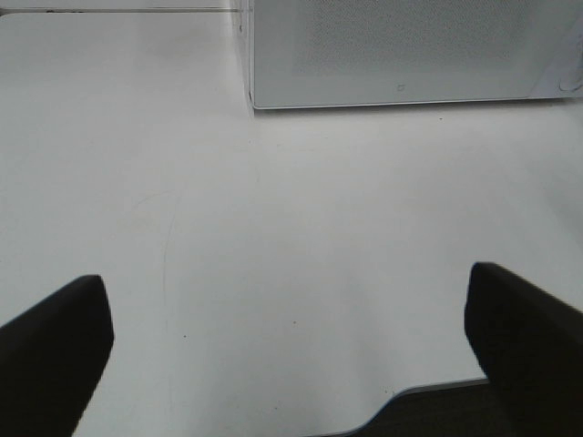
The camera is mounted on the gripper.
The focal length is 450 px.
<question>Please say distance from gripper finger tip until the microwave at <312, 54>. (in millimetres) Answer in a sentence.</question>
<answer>The distance from the fingertips to the microwave at <312, 54> is 383 mm.</answer>
